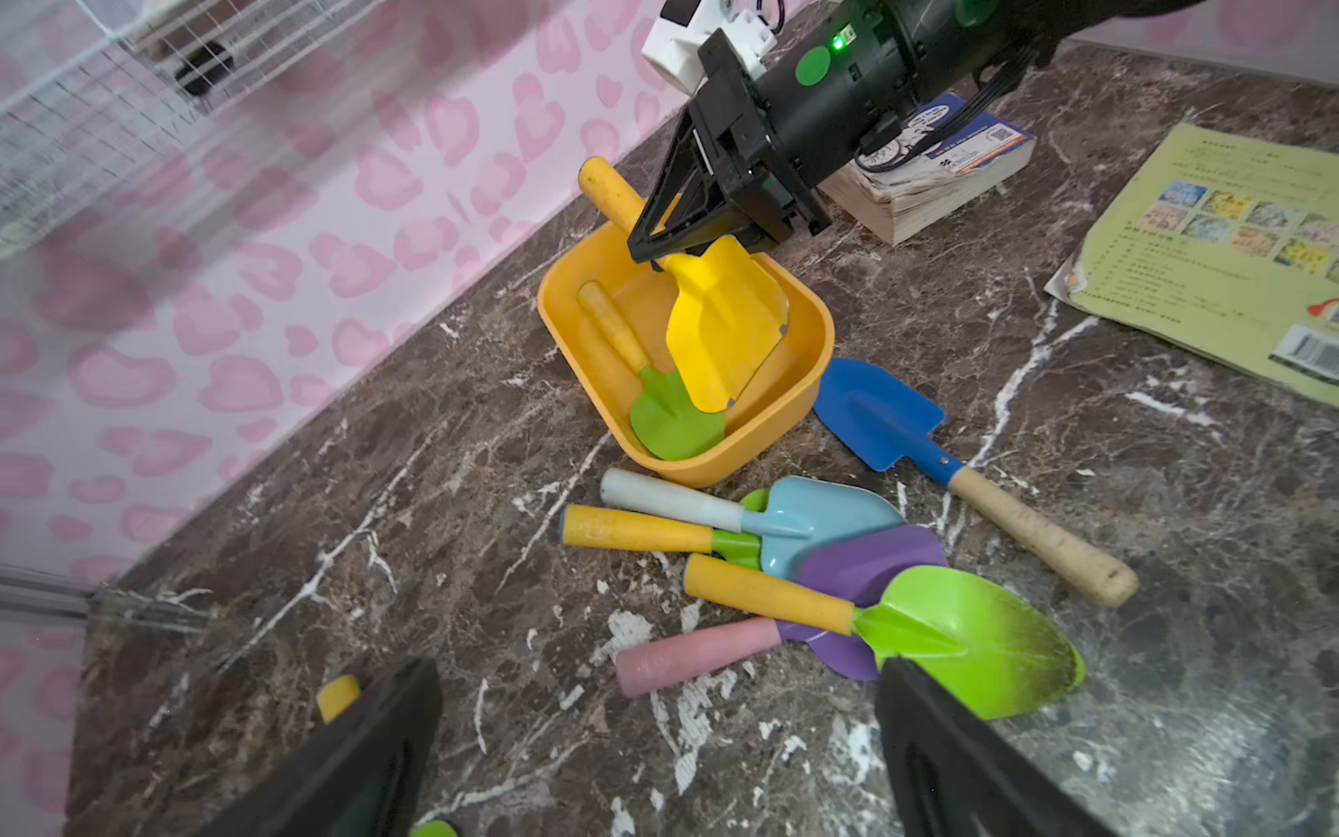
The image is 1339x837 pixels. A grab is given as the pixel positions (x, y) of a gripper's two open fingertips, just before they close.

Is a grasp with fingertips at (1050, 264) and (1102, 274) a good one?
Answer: Yes

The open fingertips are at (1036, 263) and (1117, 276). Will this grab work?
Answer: Yes

